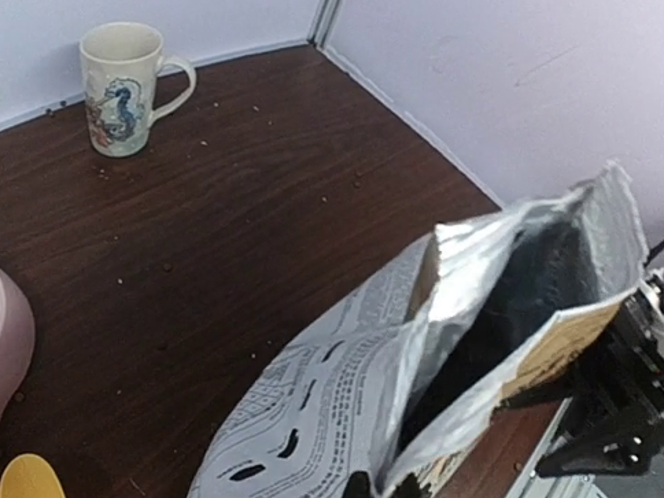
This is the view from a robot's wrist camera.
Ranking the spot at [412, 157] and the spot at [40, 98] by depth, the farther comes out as the spot at [412, 157].
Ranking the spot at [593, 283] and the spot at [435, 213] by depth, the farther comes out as the spot at [435, 213].
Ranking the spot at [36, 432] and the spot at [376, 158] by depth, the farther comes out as the spot at [376, 158].
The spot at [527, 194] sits 697 mm from the camera.
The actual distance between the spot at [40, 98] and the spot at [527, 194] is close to 745 mm.
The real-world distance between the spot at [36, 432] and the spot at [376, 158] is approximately 543 mm.
